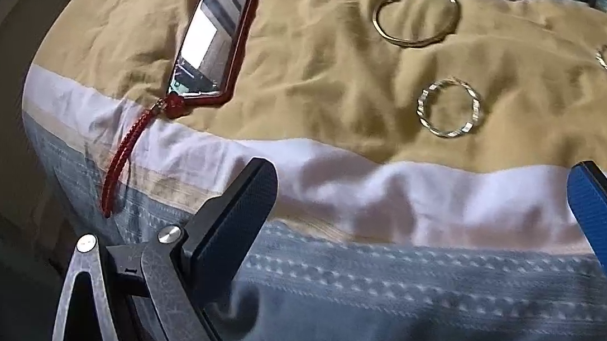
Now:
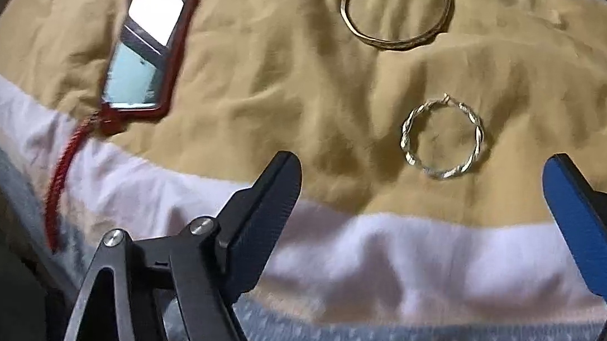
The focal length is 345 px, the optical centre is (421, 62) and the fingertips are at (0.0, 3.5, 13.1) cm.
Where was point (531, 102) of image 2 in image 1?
[518, 82]
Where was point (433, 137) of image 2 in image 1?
[442, 107]
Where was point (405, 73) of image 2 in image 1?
[421, 62]
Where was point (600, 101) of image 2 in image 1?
[573, 79]
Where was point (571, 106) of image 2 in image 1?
[550, 85]
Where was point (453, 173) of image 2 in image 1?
[457, 134]
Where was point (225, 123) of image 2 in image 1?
[281, 100]
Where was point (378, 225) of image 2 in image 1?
[399, 169]
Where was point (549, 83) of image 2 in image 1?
[532, 68]
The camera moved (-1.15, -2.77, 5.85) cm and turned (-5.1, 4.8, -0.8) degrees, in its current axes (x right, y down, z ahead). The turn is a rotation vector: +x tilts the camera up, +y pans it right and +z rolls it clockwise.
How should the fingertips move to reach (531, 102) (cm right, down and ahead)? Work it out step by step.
In image 1: (518, 82)
Lens distortion: small
Corrected for the turn = (518, 82) rotated by (5.1, -4.8, 0.8) degrees = (487, 52)
Shift in y = 52 - 102 = -50 px
Pixels from centre = 52 - 62 = -10 px
Depth = (focal length × move down - pixels from centre × move ahead) / shift = (345 × (-2.77) - (-10) × 5.85) / (-50) = (-955.65 - (-58.5)) / (-50) = -897.15 / (-50) = 17.9 cm
Right of the camera ≈ 6.0 cm
Down from the camera ≈ 2.2 cm
Offset = (right, down, depth) - fingertips = (6.0, 2.2, 17.9) - (0.0, 3.5, 13.1) = (6.0, -1.3, 4.8) cm
Would closing now pinch that exact spot? no
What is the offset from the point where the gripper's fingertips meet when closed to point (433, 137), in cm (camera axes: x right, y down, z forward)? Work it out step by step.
In image 1: (442, 107)
Lens distortion: small
Corrected for the turn = (442, 107) rotated by (5.1, -4.8, 0.8) degrees = (413, 76)
Shift in y = 76 - 137 = -61 px
Pixels from centre = 76 - 62 = 14 px
Depth = (focal length × move down - pixels from centre × move ahead) / shift = (345 × (-2.77) - 14 × 5.85) / (-61) = (-955.65 - 81.9) / (-61) = -1037.55 / (-61) = 17.0 cm
Right of the camera = (x - centre x) × depth / focal length = (433 - 421) × 17.0 / 345 = 0.6 cm
Down from the camera = (y - centre y) × depth / focal length = (137 - 62) × 17.0 / 345 = 3.7 cm
Offset = (right, down, depth) - fingertips = (0.6, 3.7, 17.0) - (0.0, 3.5, 13.1) = (0.6, 0.2, 3.9) cm
Would closing now pinch that exact spot? no
